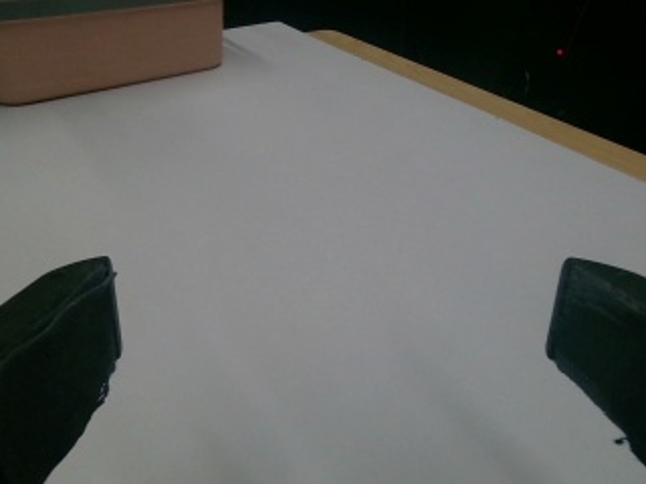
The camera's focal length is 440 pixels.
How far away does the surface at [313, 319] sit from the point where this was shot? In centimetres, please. The camera is separated from the surface at [313, 319] by 22.3 centimetres.
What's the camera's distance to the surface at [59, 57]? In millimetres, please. The z-distance from the camera to the surface at [59, 57] is 392 millimetres.
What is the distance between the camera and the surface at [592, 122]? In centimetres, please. The camera is separated from the surface at [592, 122] by 171.4 centimetres.
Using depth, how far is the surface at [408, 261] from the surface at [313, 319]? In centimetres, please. The distance separating the surface at [408, 261] and the surface at [313, 319] is roughly 7.3 centimetres.
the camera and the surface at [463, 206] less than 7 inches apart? Nope
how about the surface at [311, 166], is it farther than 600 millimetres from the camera Nope
